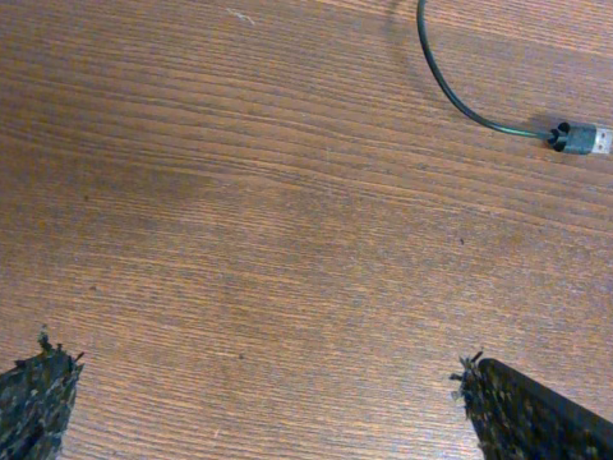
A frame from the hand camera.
Input: Depth reading at the point at (x=259, y=230)? [centimetres]
Output: 19.6 cm.
Input: Depth reading at the point at (x=586, y=49)? [centimetres]
Output: 24.2 cm.
Input: Depth reading at the point at (x=198, y=293)? [centimetres]
Output: 18.7 cm.
Input: Depth reading at the point at (x=210, y=395)? [centimetres]
Output: 17.9 cm.
Input: Depth reading at the point at (x=543, y=36)? [centimetres]
Output: 24.0 cm.
